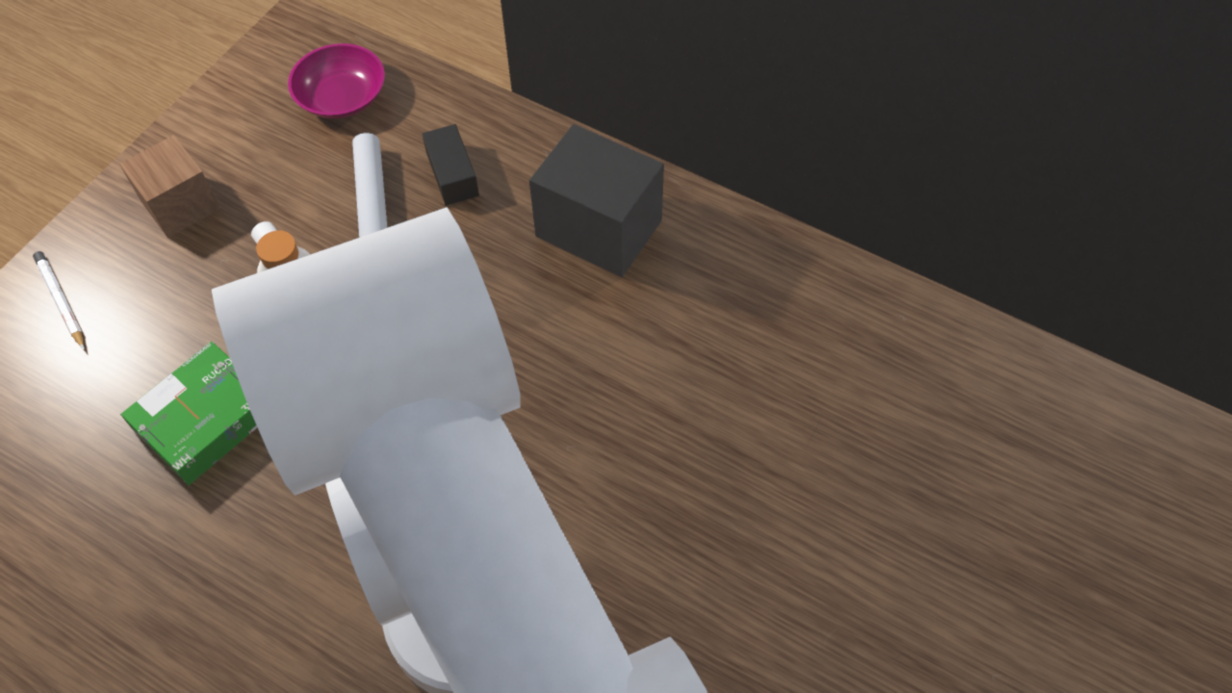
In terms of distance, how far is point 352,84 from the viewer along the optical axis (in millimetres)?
1132

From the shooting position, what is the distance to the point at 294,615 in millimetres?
866

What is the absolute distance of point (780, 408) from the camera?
37.43 inches

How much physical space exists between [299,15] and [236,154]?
185 millimetres

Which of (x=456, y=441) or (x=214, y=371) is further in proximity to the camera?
(x=214, y=371)

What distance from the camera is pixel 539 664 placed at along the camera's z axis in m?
0.456

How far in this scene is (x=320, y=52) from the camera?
112.8cm

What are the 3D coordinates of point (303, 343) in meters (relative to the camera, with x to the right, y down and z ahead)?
(-0.119, -0.001, 0.445)

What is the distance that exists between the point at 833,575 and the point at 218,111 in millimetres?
718

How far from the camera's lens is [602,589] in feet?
2.868

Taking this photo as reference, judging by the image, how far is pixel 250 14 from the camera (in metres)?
2.098

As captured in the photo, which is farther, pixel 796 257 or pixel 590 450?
pixel 796 257

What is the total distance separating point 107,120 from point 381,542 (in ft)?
5.729

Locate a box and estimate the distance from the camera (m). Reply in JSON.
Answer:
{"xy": [193, 414], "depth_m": 0.922}

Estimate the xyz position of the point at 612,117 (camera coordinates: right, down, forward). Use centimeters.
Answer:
(-0.5, -33.3, 170.0)

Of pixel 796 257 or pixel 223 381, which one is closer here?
pixel 223 381

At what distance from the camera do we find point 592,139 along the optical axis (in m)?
0.993

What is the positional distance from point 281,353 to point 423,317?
5.5 centimetres
